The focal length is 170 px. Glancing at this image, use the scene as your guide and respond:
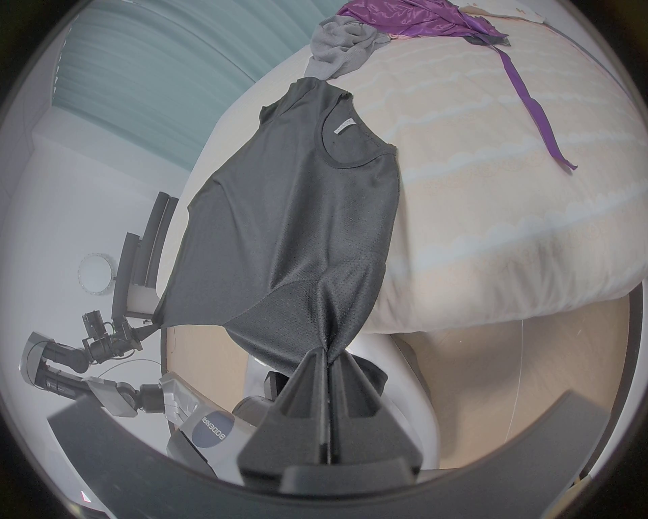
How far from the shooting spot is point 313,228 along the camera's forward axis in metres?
0.188

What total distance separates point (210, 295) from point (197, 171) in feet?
2.696

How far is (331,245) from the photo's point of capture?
167mm

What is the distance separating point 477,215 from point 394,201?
0.234 ft

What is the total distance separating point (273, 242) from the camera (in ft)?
0.712

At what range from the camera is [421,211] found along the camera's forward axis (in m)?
0.135

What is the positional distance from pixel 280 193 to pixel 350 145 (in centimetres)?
11.3

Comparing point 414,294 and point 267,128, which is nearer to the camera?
point 414,294

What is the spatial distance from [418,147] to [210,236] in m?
0.402

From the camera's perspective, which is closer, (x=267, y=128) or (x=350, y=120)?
(x=350, y=120)

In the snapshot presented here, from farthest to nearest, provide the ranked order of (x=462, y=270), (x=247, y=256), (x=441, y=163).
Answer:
(x=247, y=256)
(x=441, y=163)
(x=462, y=270)

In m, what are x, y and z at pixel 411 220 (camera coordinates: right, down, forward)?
(0.075, -0.033, 0.138)

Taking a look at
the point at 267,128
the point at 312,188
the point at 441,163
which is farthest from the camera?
the point at 267,128

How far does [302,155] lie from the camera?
0.719 feet

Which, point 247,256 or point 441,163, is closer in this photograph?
point 441,163

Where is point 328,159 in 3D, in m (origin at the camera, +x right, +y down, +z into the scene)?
(0.007, -0.122, 0.196)

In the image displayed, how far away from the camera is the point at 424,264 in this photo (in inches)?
4.99

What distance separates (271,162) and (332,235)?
8.12 inches

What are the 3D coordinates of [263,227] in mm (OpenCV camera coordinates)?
(-86, -46, 238)

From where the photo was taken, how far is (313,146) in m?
0.216

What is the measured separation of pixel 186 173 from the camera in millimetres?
2081

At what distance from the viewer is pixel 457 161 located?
123 mm
